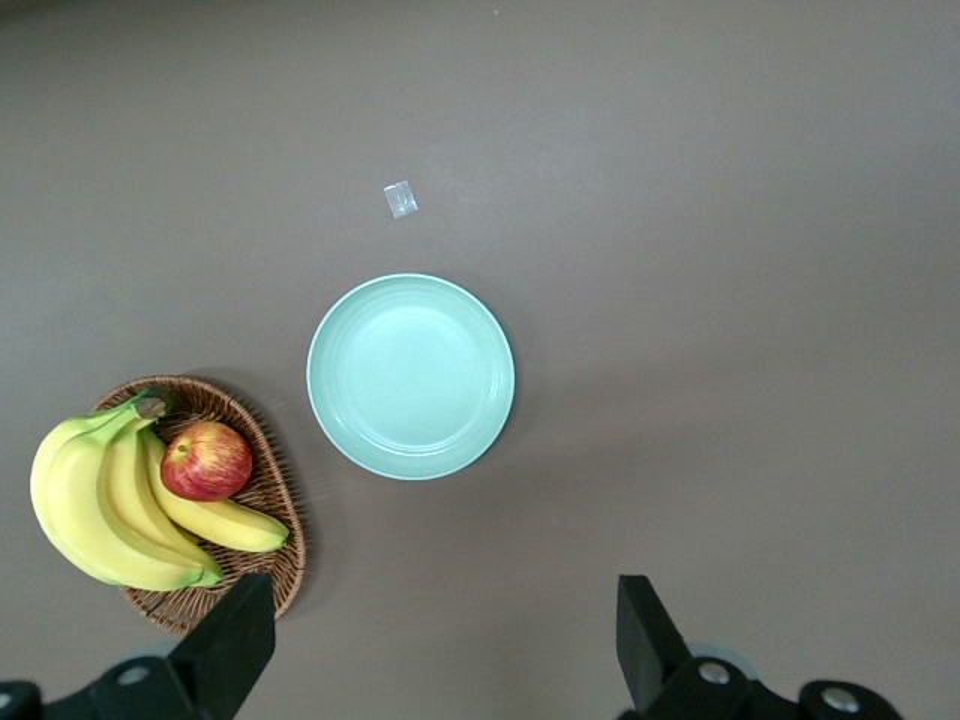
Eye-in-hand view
What move in the plane normal to the approach direction makes the tool tip face the plate at (x=411, y=375) head-on in millimetres?

left by 62, up by 17

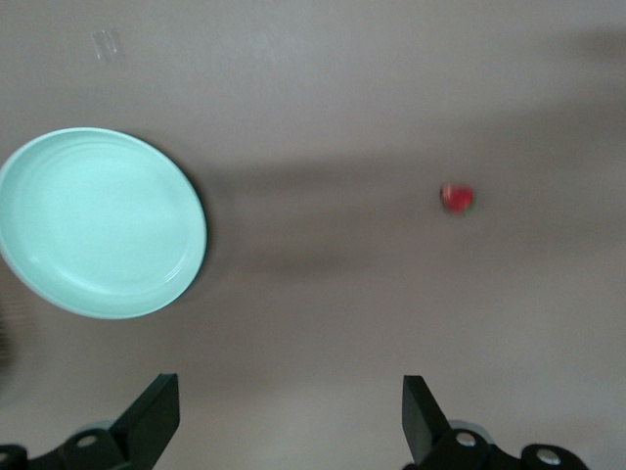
What move in the plane normal to the approach direction makes the tool tip face the mint-green plate at (x=103, y=219) head-on in millimetres?

left by 212, up by 62

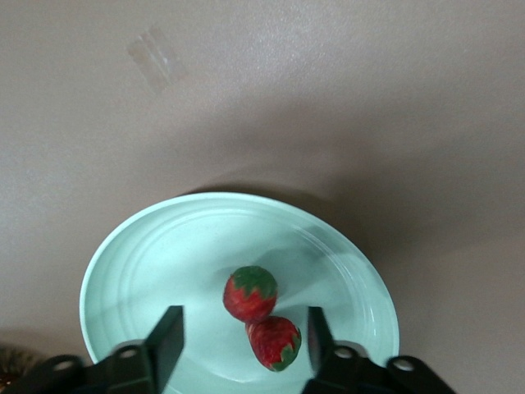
What move in the plane normal to the approach direction makes the tool tip face the pale green plate at (x=148, y=246) head-on in millimetres?

left by 64, up by 30

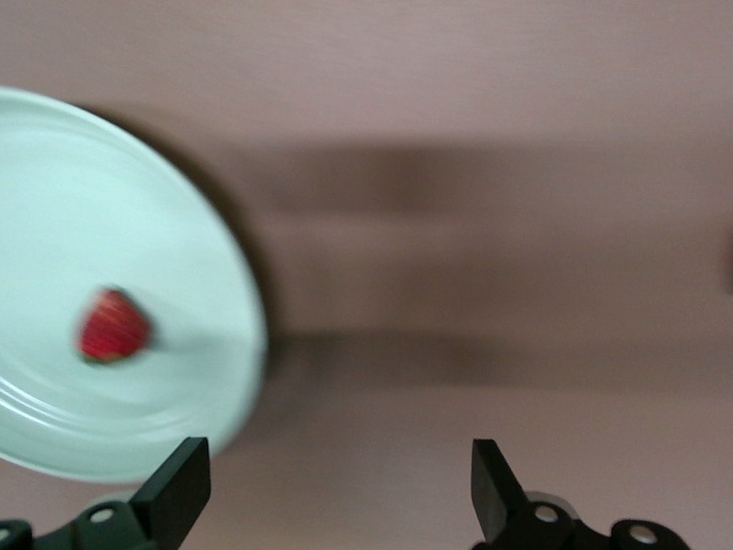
What move in the plane normal to the approach direction makes the tool tip face the pale mint-green round plate at (x=69, y=287) head-on in millimetres?

left by 142, up by 53

